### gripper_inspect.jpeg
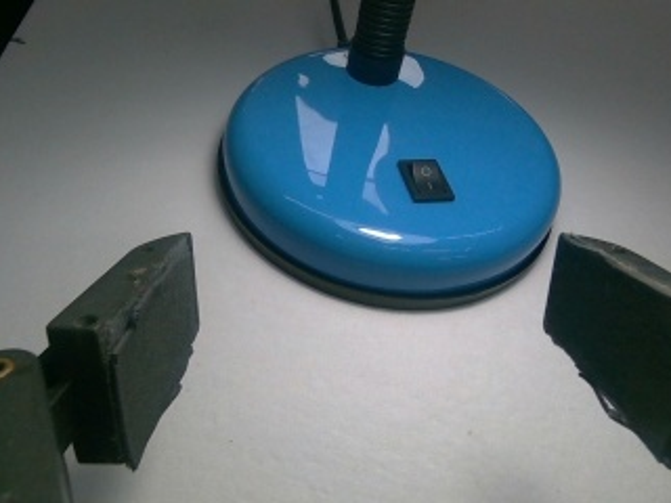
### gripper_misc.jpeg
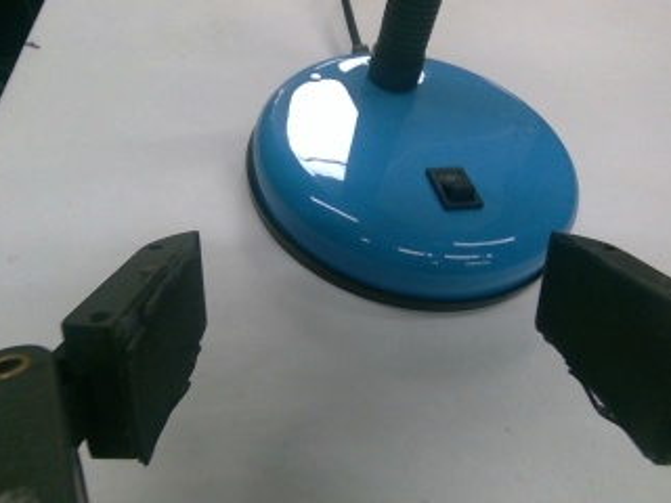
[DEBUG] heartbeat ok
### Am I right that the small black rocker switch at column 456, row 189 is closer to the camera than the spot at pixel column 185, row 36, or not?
yes

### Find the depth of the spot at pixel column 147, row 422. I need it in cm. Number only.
7.0

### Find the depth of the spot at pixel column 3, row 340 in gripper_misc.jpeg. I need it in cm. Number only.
13.8

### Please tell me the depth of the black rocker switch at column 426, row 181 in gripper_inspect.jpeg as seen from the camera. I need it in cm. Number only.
16.2

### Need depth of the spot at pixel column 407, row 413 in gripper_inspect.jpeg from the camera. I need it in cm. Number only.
13.5

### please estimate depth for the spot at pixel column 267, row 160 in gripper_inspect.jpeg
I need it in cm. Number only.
16.3

